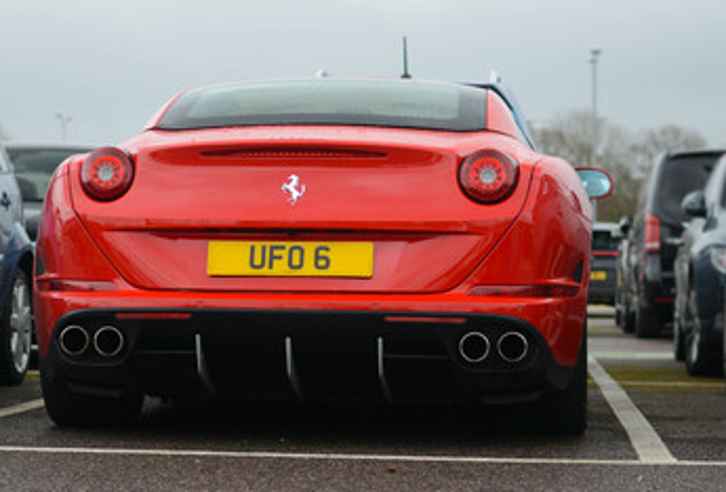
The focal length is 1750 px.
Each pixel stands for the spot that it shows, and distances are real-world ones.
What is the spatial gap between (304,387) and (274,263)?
45 cm

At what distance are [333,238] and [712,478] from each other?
4.65 ft

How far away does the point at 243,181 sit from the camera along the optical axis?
19.0ft

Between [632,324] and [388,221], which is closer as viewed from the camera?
[388,221]

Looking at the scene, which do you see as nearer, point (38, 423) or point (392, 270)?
point (392, 270)

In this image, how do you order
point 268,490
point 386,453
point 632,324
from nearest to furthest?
point 268,490 < point 386,453 < point 632,324

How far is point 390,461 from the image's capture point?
5.69 meters

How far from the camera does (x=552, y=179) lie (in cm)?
599

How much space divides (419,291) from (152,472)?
3.41 ft

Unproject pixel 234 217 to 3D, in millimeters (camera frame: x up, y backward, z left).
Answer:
(93, -5740, 421)

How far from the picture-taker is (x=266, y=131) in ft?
19.8

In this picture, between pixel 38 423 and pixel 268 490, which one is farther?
pixel 38 423

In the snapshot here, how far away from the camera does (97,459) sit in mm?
5633

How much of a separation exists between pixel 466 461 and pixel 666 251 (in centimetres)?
1027

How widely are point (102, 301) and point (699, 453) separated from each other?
6.85 ft

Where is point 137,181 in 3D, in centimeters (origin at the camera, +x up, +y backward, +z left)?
(22, -591, 76)

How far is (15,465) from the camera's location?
5.45 m

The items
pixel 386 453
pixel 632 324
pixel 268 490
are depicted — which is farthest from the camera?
pixel 632 324

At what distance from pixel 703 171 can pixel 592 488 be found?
11.2 metres

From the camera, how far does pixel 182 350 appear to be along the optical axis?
5759 mm

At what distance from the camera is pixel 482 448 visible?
6.04 m

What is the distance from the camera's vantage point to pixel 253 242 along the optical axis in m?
5.75

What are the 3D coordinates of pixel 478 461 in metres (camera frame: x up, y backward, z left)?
(-0.70, -5.71, -0.38)
